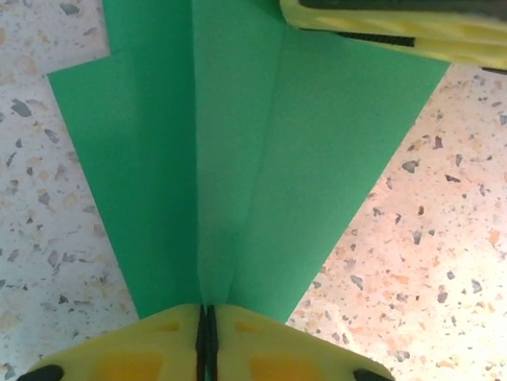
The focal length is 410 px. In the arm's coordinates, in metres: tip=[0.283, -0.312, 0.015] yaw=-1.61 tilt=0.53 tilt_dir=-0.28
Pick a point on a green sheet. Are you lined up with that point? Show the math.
Green sheet: at (236, 134)
Spot straight below the gripper: (205, 317)
Offset right in the picture ≈ 0.007 m
Offset up in the picture ≈ 0.044 m
Picture right, in the arm's axes = (cos(yaw), sin(yaw)) = (cos(-1.61), sin(-1.61)) = (-0.039, -0.999)
Picture up, in the arm's axes = (-sin(yaw), cos(yaw)) = (0.999, -0.039)
Move = offset right · picture right + offset up · picture up = 0.007 · (-0.039, -0.999) + 0.044 · (0.999, -0.039) = (0.044, -0.009) m
Target = tip + move = (0.283, -0.312) + (0.044, -0.009) = (0.327, -0.321) m
Distance to move = √(0.044² + (-0.009)²) = 0.045 m
Lined up (within 0.02 m)? 0.045 ≥ 0.02, so no
